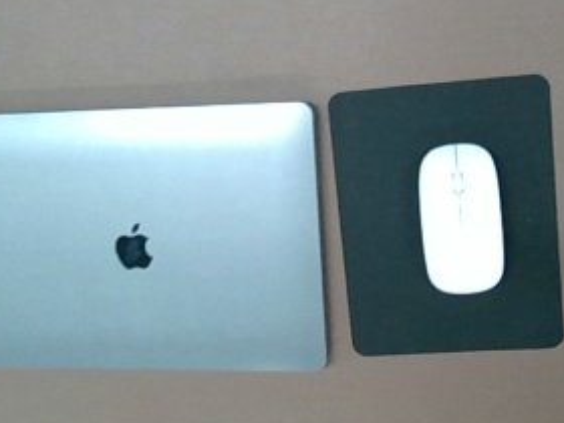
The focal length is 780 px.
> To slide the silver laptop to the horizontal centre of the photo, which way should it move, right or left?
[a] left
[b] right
[b]
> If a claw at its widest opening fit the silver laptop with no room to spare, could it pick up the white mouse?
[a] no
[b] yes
[b]
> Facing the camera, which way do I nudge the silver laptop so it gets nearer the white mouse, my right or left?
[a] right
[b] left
[b]
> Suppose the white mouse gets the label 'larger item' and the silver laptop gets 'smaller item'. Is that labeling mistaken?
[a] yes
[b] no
[a]
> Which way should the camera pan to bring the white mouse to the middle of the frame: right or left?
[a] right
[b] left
[a]
